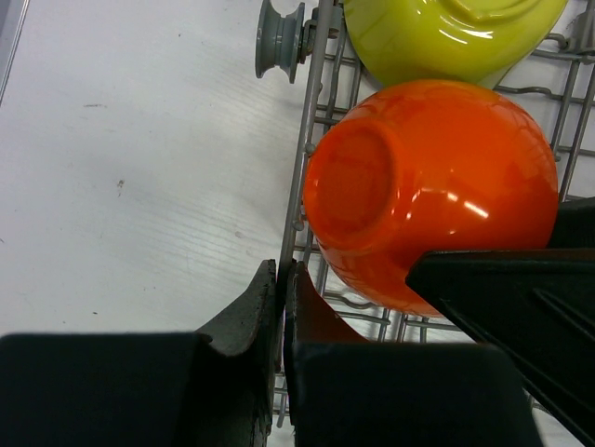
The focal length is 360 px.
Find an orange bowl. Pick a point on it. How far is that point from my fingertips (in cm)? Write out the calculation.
Where the fingertips would meet: at (283, 286), depth: about 14.8 cm
Orange bowl: at (437, 165), depth: about 11.9 cm
Ahead = object depth - fingertip depth = 11.9 - 14.8 = -2.9 cm
Right of the fingertips: about 5.2 cm
Down from the fingertips: about -4.5 cm
Total distance = sqrt(ahead^2 + right^2 + down^2) = sqrt((-2.9)^2 + 5.2^2 + (-4.5)^2) = 7.5 cm
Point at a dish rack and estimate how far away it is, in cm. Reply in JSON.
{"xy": [333, 58], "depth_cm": 20.4}
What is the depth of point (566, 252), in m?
0.097
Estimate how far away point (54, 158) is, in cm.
21.6
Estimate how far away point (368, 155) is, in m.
0.125
